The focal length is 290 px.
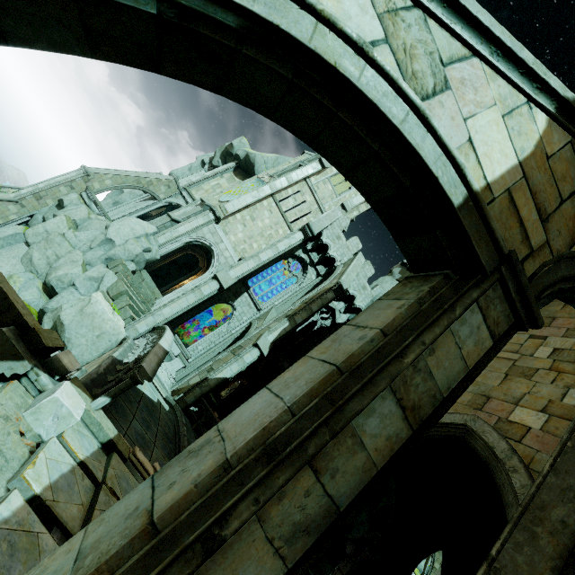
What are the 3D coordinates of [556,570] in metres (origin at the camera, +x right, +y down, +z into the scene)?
(2.63, 2.77, 2.81)

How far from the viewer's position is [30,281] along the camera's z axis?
15805 mm

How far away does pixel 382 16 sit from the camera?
2162mm

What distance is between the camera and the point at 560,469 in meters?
3.53

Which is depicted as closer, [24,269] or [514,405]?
[514,405]

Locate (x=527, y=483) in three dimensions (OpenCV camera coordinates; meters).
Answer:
(3.66, 2.99, 4.38)

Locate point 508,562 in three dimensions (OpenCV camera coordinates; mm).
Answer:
(2326, 2903, 3031)

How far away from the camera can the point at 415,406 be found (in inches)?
82.9

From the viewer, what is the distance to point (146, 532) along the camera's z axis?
1.54 metres

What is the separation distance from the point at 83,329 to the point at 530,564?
14.4m

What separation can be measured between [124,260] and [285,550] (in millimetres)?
18755

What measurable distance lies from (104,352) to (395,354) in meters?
13.9

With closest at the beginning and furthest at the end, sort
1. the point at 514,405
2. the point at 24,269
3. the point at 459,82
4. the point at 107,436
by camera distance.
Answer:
the point at 459,82, the point at 107,436, the point at 514,405, the point at 24,269

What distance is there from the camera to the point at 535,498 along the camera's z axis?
340cm

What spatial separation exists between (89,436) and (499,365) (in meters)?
8.51

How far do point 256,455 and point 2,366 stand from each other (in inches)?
185

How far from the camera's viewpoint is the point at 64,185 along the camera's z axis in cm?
2088

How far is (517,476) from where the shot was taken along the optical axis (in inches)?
178

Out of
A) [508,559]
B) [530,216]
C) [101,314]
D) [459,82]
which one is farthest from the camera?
[101,314]

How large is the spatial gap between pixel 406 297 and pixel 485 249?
80 cm

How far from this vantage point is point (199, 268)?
26.0m

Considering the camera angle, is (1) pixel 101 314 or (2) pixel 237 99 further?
(1) pixel 101 314

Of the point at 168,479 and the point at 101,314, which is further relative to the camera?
the point at 101,314
